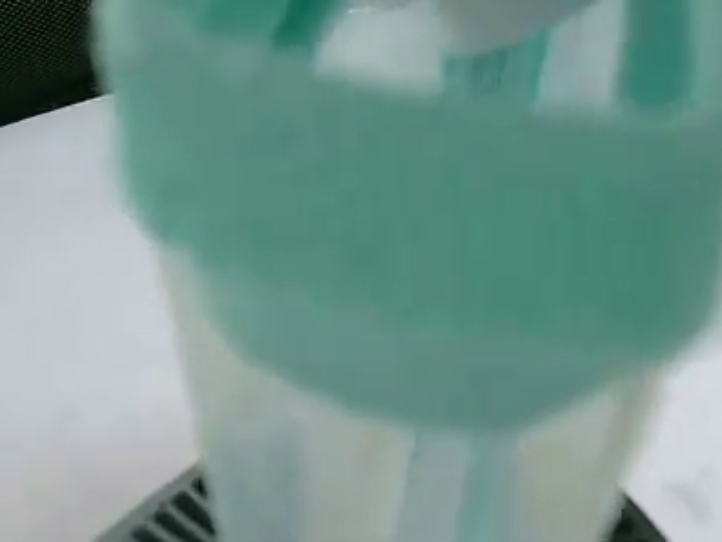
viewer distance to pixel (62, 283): 34.3cm
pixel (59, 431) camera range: 28.8cm
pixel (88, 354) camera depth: 31.2cm
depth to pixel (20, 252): 36.1cm
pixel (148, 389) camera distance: 29.6cm
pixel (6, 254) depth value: 36.1cm
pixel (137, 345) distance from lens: 31.2cm
